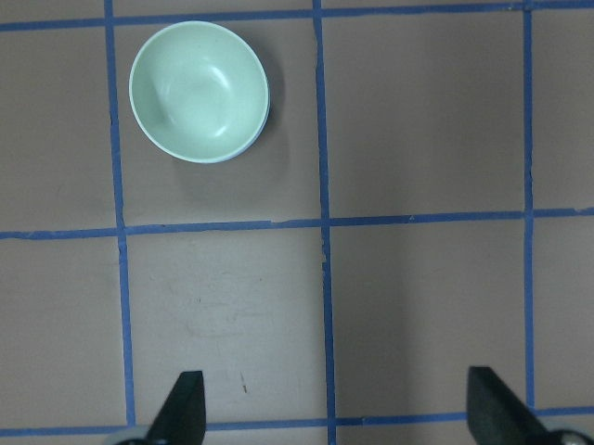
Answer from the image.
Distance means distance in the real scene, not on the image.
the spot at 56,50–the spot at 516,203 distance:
57.0 cm
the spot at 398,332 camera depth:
51.7 cm
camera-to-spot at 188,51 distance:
46.4 cm
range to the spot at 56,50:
50.0 cm
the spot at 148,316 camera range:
51.5 cm
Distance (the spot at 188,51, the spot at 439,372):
46.9 cm
